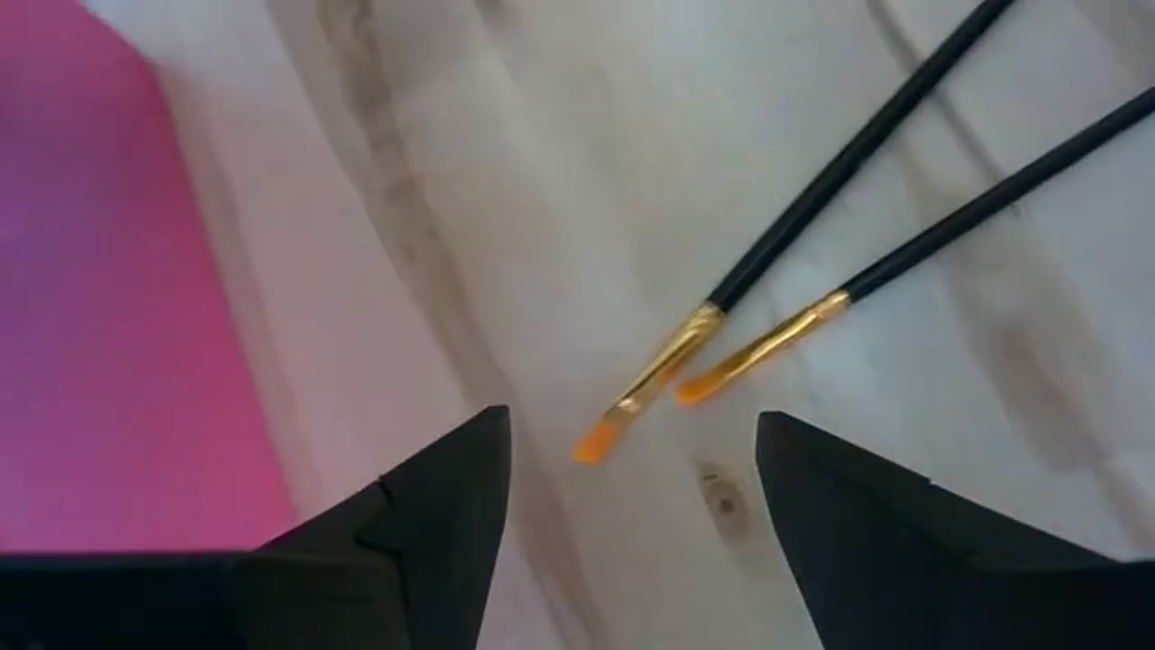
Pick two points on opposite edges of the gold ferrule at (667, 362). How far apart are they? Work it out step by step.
Actual size ≈ 3.6 cm
Edge pixels: (613, 421), (717, 308)
Apparent size = sqrt((717 - 613)^2 + (421 - 308)^2) = 154 px
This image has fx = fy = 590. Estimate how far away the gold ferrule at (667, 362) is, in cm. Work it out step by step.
Distance = focal length * actual size / apparent size = 590 * 3.6 / 154 = 13.8 cm
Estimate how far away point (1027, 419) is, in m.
0.119
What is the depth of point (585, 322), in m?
0.142
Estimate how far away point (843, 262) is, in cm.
13.1
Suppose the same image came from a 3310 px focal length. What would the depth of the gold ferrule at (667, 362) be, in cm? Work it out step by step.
Distance = focal length * actual size / apparent size = 3310 * 3.6 / 154 = 77.4 cm
